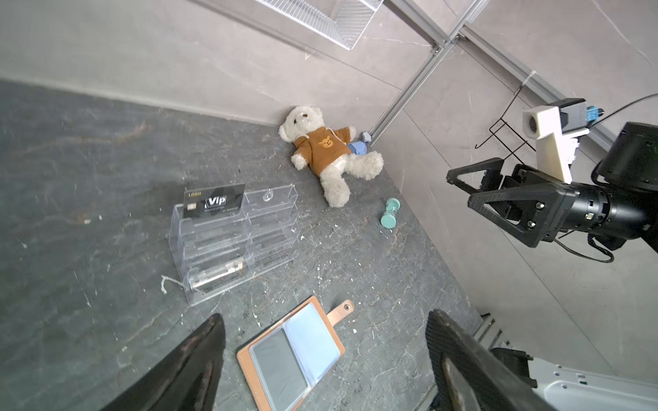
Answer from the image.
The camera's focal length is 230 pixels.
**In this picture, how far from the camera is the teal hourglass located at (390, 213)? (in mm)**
approx. 686 mm

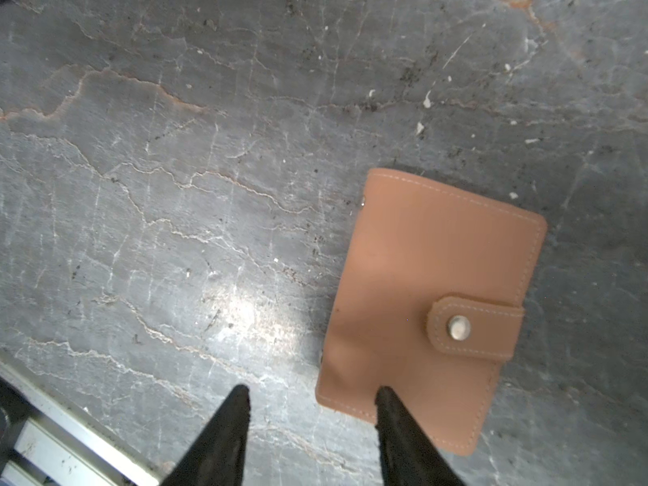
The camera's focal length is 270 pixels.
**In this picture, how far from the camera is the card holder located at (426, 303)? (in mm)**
approx. 121 mm

